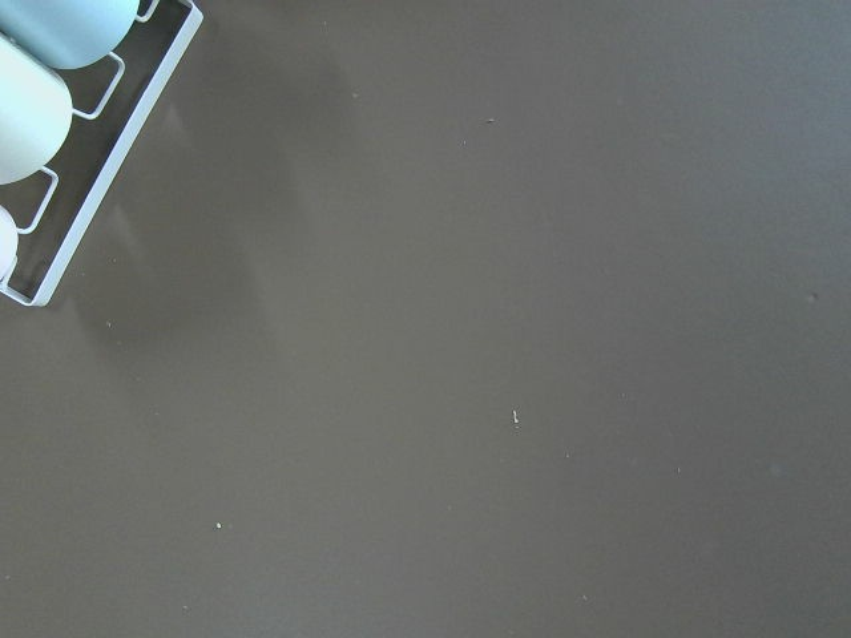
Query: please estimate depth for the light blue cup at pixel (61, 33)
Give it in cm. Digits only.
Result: 30.9
